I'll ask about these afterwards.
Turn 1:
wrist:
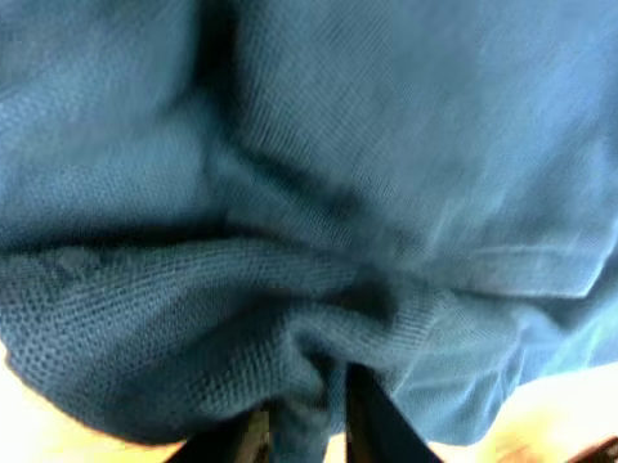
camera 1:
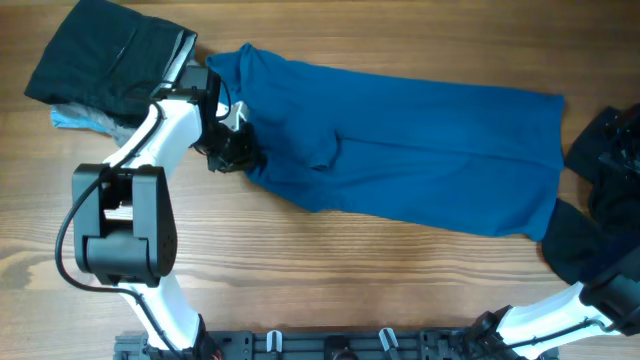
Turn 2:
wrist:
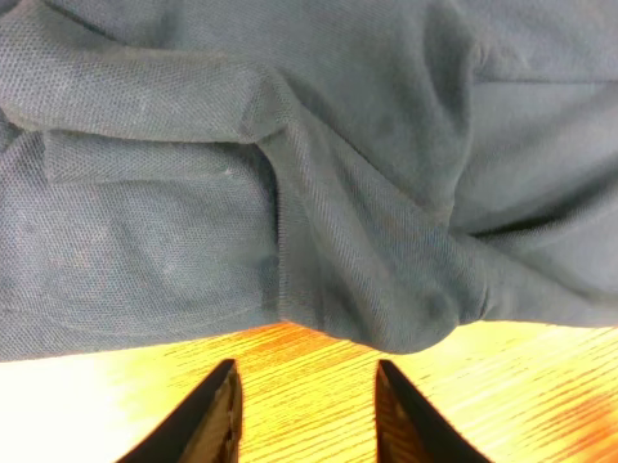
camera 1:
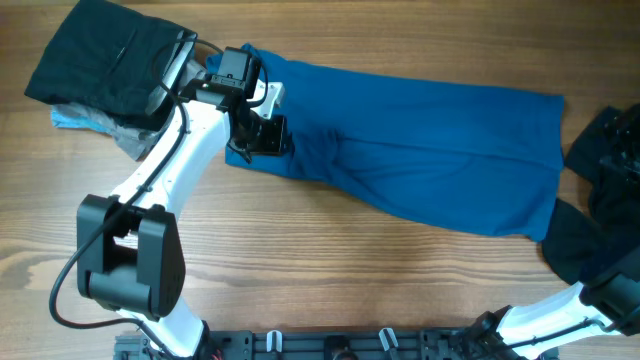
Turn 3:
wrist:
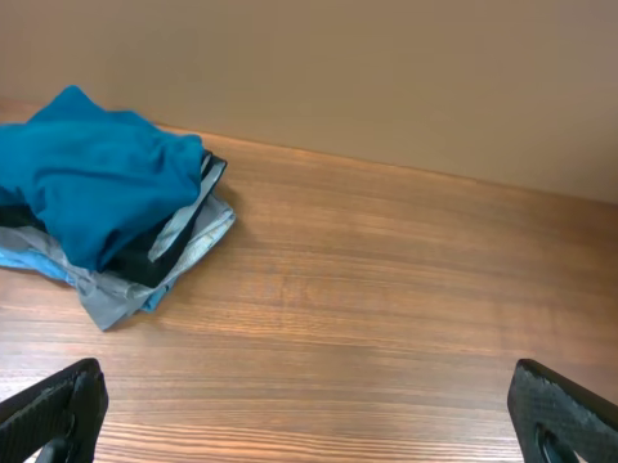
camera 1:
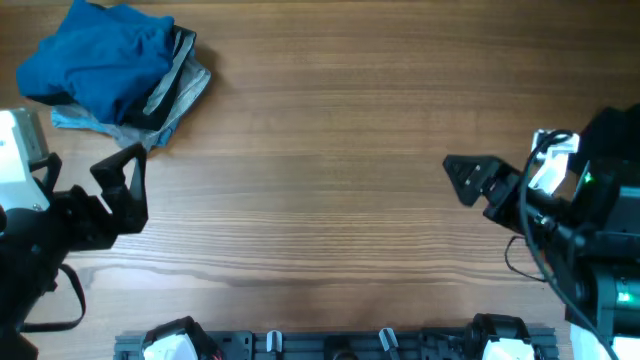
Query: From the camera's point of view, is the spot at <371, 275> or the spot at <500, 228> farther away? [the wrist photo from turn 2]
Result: My answer is the spot at <500, 228>.
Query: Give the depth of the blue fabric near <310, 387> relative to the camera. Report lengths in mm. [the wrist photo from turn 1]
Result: Approximately 94 mm.
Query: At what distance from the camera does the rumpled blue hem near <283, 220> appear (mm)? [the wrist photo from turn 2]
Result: It's 170 mm away.
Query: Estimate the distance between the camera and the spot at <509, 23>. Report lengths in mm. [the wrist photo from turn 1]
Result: Somewhere near 110 mm.
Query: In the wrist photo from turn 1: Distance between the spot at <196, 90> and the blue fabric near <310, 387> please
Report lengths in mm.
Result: About 68 mm.
